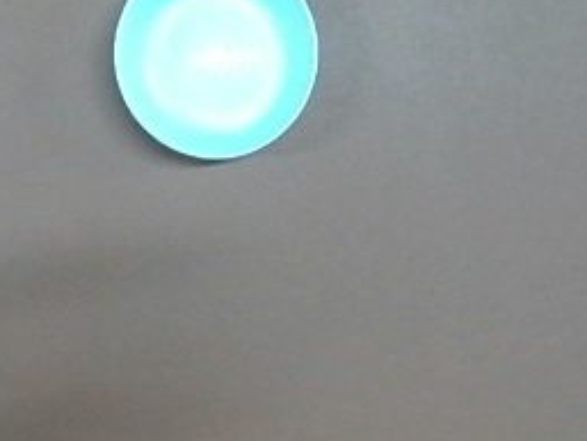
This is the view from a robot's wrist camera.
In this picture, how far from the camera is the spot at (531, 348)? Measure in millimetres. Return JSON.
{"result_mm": 611}
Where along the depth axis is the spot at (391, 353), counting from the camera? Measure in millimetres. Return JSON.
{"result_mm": 599}
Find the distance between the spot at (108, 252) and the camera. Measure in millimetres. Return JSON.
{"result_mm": 571}
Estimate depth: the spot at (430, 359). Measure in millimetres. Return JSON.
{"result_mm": 603}
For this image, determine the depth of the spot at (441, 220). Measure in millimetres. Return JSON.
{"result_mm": 596}
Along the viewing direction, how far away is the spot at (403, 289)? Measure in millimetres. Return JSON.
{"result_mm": 596}
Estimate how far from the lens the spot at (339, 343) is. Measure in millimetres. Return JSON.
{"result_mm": 594}
